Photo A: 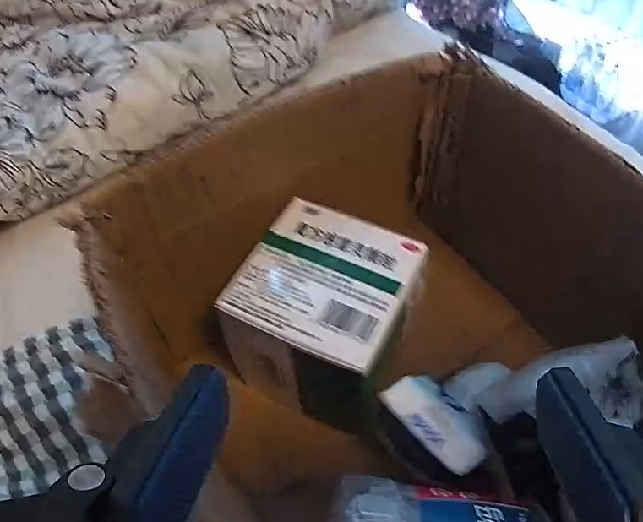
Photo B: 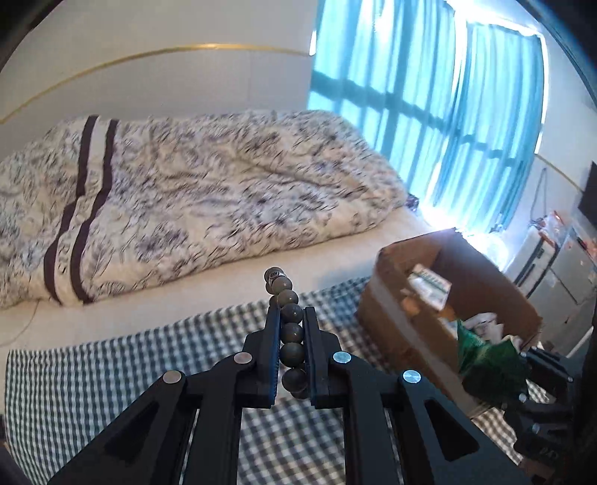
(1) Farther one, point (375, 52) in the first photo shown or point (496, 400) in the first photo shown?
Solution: Point (375, 52) in the first photo shown is farther.
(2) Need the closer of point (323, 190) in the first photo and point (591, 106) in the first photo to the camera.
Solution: point (323, 190) in the first photo
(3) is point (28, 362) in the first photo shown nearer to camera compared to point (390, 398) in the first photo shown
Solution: no
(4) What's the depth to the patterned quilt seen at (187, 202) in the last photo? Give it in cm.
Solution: The camera is 48.5 cm from the patterned quilt seen at (187, 202) in the last photo.
